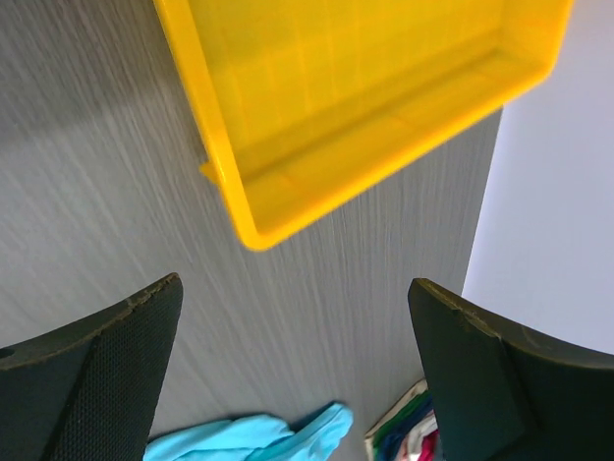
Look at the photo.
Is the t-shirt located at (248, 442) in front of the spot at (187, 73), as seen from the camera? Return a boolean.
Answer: false
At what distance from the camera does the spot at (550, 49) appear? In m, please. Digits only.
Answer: 0.370
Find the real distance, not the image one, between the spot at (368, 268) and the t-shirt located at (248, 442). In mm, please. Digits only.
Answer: 271
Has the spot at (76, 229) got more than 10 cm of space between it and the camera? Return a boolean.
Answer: true
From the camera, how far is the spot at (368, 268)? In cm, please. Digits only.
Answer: 48.9
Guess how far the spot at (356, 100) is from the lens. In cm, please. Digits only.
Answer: 33.4
